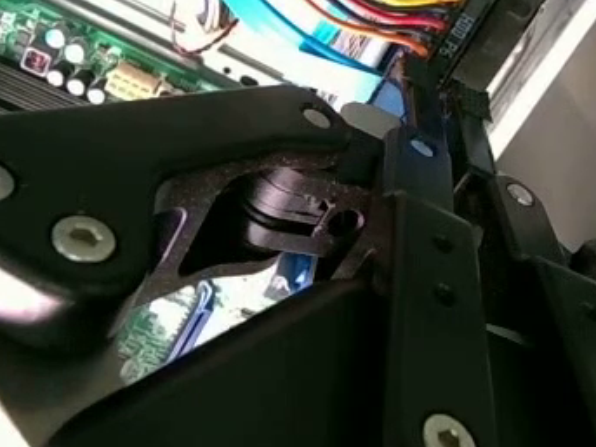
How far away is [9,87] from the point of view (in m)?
0.32

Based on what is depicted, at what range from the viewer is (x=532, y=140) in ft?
0.96

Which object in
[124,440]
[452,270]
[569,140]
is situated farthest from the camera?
[569,140]

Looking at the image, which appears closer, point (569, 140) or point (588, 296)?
point (588, 296)

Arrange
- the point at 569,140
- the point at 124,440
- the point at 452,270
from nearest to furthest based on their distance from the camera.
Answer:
the point at 124,440 < the point at 452,270 < the point at 569,140

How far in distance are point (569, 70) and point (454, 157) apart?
7.08 inches

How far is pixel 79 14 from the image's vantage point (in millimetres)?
310

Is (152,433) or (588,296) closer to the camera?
(152,433)

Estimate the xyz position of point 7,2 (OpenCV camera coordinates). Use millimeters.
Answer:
(-123, -95, 304)

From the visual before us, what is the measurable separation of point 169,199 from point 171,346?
33.1 centimetres

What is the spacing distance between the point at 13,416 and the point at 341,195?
5.8 cm

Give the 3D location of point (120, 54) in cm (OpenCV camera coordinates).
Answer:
(-7.8, -7.5, 31.2)

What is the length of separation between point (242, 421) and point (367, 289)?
0.03 metres

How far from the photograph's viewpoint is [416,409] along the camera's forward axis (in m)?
0.07

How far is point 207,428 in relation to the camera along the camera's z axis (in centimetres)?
6.7

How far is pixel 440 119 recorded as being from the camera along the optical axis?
13.0cm

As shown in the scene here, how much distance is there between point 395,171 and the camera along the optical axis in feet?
0.35

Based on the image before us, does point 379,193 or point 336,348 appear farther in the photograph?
point 379,193

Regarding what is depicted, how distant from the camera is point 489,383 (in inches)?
2.89

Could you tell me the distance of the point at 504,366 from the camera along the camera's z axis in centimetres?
8.8

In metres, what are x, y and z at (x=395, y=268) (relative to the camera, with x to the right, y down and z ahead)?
(0.012, 0.005, 0.084)

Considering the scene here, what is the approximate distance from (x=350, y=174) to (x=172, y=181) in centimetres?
3.5
